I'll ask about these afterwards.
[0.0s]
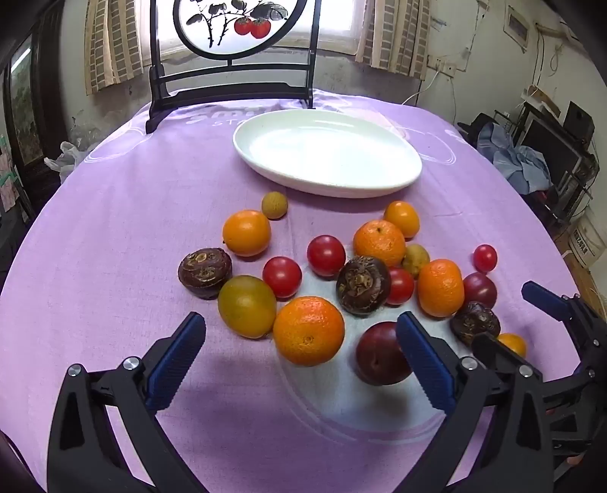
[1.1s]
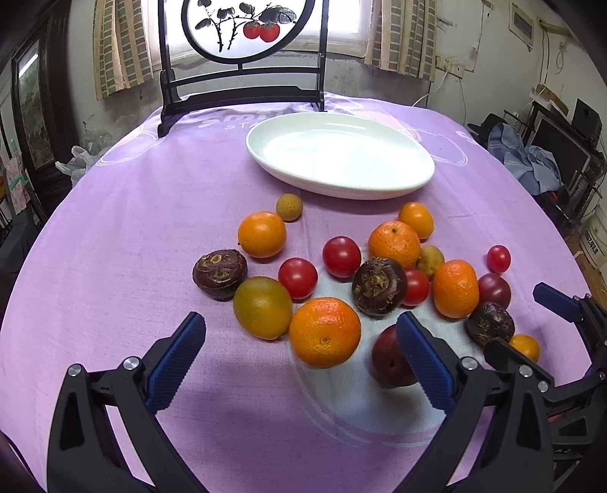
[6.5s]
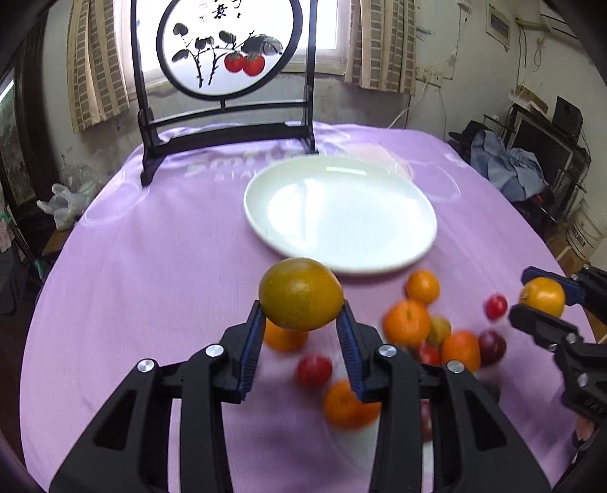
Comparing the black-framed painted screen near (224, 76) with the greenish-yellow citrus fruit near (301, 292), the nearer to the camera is the greenish-yellow citrus fruit.
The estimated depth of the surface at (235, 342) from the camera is 8.4 cm.
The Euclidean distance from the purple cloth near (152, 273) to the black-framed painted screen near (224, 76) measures 36.6 cm.
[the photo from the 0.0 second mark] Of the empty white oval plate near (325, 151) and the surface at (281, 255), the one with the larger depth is the empty white oval plate near (325, 151).
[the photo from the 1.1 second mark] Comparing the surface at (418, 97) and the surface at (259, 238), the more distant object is the surface at (418, 97).
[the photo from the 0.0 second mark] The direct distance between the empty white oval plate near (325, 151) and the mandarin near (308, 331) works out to 26.4 cm.
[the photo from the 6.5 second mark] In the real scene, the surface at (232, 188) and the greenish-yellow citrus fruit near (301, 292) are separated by 29.2 cm, point to point.
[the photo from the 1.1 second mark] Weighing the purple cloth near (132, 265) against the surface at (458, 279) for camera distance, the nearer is the surface at (458, 279).
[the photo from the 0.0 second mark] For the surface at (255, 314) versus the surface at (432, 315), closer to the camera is the surface at (255, 314).
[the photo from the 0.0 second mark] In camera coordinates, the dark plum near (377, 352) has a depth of 11.8 cm.
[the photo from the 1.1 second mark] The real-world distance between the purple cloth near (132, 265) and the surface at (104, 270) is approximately 3.7 cm.
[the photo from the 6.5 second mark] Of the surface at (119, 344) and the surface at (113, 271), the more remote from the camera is the surface at (113, 271).
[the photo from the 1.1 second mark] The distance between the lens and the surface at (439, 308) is 14.9 cm.
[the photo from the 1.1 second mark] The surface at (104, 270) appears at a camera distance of 16.8 cm.
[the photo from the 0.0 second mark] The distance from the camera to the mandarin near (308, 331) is 12.5 cm.
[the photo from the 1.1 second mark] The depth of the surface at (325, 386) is 12.7 cm.
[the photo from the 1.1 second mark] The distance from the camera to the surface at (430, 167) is 25.3 cm.
